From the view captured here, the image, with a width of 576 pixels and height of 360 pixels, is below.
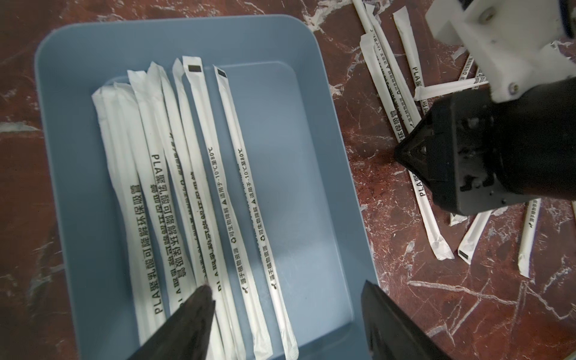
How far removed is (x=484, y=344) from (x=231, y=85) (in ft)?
1.14

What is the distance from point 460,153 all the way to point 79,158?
0.25 m

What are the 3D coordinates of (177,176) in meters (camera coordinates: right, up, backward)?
(-0.085, 0.002, -0.157)

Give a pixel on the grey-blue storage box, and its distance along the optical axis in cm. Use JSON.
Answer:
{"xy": [327, 124], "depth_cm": 17.6}

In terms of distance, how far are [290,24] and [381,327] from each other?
196 mm

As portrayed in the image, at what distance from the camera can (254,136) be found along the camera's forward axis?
0.18m

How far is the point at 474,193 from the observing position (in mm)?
124

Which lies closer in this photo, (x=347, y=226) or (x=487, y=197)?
(x=487, y=197)

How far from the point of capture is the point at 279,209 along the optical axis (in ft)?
0.58

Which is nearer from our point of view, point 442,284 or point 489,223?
point 442,284

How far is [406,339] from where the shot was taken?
0.06 meters

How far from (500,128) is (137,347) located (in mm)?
269

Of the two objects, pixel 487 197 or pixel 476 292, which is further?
pixel 476 292

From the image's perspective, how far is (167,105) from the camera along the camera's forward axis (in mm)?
161

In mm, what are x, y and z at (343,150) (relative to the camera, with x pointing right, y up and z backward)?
(46, 21, -165)

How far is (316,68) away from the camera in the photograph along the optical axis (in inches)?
7.06

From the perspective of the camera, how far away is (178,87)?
16.5 centimetres

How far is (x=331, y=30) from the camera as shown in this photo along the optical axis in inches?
8.43
